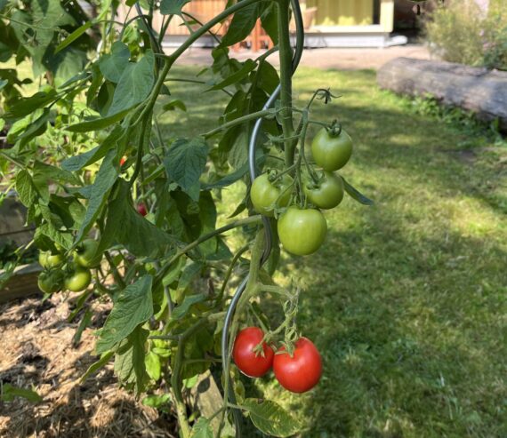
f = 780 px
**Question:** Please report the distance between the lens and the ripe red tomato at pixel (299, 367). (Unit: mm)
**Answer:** The camera is 973 mm from the ripe red tomato at pixel (299, 367).

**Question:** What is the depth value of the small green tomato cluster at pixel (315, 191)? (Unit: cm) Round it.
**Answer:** Close to 88 cm.

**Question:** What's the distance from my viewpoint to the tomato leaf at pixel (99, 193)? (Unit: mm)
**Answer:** Approximately 841 mm.

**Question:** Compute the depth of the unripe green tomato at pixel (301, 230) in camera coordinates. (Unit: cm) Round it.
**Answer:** Roughly 87 cm from the viewpoint.

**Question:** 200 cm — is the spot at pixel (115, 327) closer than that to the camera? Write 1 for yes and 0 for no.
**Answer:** 1

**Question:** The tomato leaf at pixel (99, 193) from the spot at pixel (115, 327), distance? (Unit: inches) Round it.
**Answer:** Roughly 8 in in a straight line.

